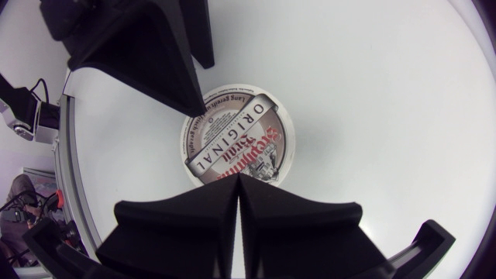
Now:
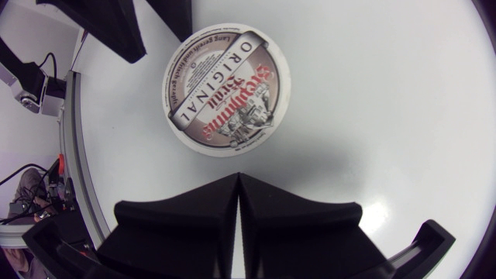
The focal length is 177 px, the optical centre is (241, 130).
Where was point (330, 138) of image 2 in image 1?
hidden
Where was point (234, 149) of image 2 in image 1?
hidden
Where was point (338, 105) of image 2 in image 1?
hidden
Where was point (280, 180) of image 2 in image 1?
hidden
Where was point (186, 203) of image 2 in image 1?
on the gripper
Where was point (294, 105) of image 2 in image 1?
hidden
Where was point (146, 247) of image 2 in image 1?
on the gripper
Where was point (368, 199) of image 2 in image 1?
out of view
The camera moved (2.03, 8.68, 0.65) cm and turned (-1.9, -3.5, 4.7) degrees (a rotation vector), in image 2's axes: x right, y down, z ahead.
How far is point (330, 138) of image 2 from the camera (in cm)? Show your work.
Match in image 1: hidden, so can't triangulate
Depth ~ 10.3 cm
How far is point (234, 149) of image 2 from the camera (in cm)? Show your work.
Match in image 1: hidden, so can't triangulate
Depth ~ 12.3 cm
